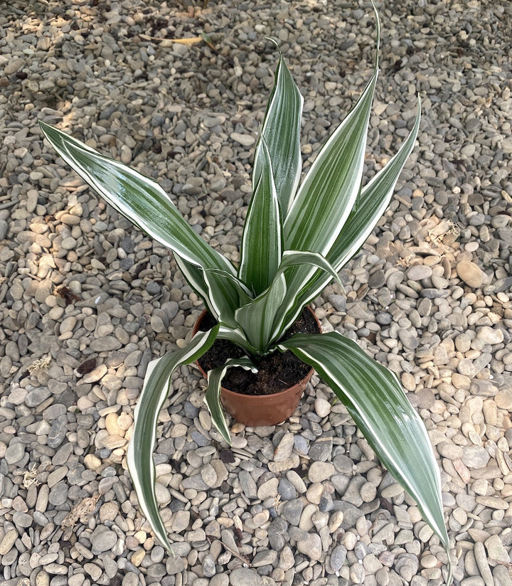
Query: Distance from camera: which is greater, the dry leaf fragment near (80, 511) or the spot at pixel (335, 375)?
Result: dry leaf fragment near (80, 511)
Query: Camera distance of the plant rosette near (279, 284)? Answer in cm. Number only.
Result: 69.8
Query: Can you tell if the spot at pixel (89, 295) is closer to the camera than the long arching leaf near (378, 417)? Write 1 for yes and 0 for no.
Result: 0
Query: How far into the scene is the green and white leaf near (328, 190), counting from the camera? Answer in cm. Number only.
Result: 72.0
Query: Please estimate how far the long arching leaf near (378, 417) lies from the green and white leaf near (328, 190). Answer in cm. Number only.
Result: 19.9
Query: Can you tell if the spot at pixel (377, 274) is closer to the camera than the plastic nursery pot near (261, 403)? Write 1 for yes and 0 for no.
Result: 0
Query: Give the 3D distance separating the spot at pixel (377, 274) and the plastic nursery pot near (261, 403). Answer in cm. Number only.
Result: 28.4
